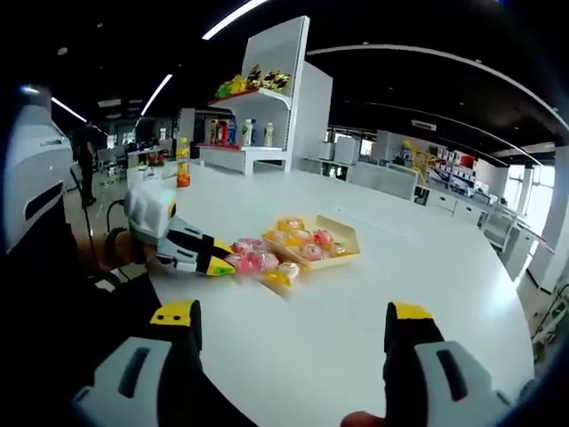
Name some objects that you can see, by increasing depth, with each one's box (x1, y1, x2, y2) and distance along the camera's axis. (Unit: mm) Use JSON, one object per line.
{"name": "yellow wrapped candy", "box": [260, 262, 301, 287], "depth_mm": 280}
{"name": "pink wrapped candy", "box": [301, 244, 324, 262], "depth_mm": 333}
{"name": "yellow wrapped candy", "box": [263, 230, 303, 246], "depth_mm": 344}
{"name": "pink wrapped candy", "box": [230, 238, 263, 254], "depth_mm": 345}
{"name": "pink wrapped candy", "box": [313, 229, 333, 248], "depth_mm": 377}
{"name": "yellow wrapped candy", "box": [276, 217, 306, 233], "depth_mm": 431}
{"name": "cardboard tray", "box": [263, 215, 360, 270], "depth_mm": 440}
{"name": "orange juice bottle", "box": [176, 137, 190, 187], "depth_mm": 671}
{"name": "white chair", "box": [347, 162, 418, 201], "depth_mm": 1046}
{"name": "white bottle", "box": [242, 119, 253, 147], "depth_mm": 1064}
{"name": "white display shelf", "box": [209, 88, 292, 113], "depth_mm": 1169}
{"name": "white bottle", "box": [264, 122, 274, 147], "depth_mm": 1198}
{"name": "blue can", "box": [228, 116, 236, 145], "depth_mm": 1199}
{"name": "white chair", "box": [159, 138, 172, 157], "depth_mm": 5146}

